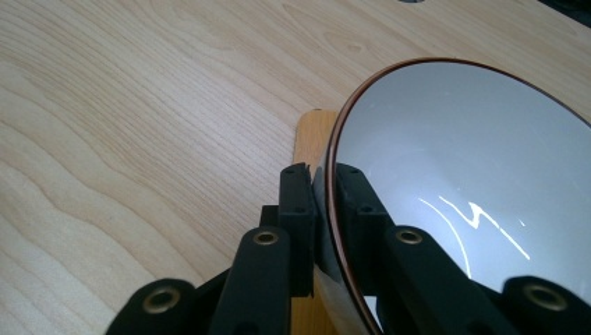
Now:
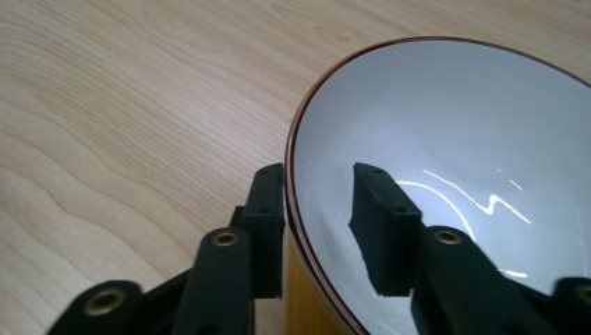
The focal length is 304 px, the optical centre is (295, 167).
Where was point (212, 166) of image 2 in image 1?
[216, 171]
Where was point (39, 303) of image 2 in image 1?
[26, 306]
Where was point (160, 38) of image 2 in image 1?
[166, 28]
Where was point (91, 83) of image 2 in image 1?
[89, 69]
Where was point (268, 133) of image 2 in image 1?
[274, 140]
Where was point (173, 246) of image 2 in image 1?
[173, 252]
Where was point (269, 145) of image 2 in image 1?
[275, 153]
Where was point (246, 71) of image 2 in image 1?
[254, 73]
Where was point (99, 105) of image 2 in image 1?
[98, 95]
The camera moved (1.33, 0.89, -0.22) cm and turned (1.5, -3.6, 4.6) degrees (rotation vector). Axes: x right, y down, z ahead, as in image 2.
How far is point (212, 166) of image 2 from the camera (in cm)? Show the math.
Match in image 1: (216, 171)
Lens distortion: small
With the camera's turn undone = (216, 171) rotated by (-1.5, 3.6, -4.6) degrees = (237, 184)
Shift in x = 237 - 212 = 25 px
Pixels from centre = 237 - 295 = -58 px
Depth = (focal length * move right - pixels from centre * move ahead) / shift = (304 * 1.33 - (-58) * (-0.22)) / 25 = (404.32 - 12.76) / 25 = 391.56 / 25 = 15.7 cm
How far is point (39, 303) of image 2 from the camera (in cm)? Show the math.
Match in image 1: (26, 306)
Lens distortion: small
With the camera's turn undone = (26, 306) rotated by (-1.5, 3.6, -4.6) degrees = (67, 328)
Shift in x = 67 - 39 = 28 px
Pixels from centre = 67 - 295 = -228 px
Depth = (focal length * move right - pixels from centre * move ahead) / shift = (304 * 1.33 - (-228) * (-0.22)) / 28 = (404.32 - 50.16) / 28 = 354.16 / 28 = 12.6 cm
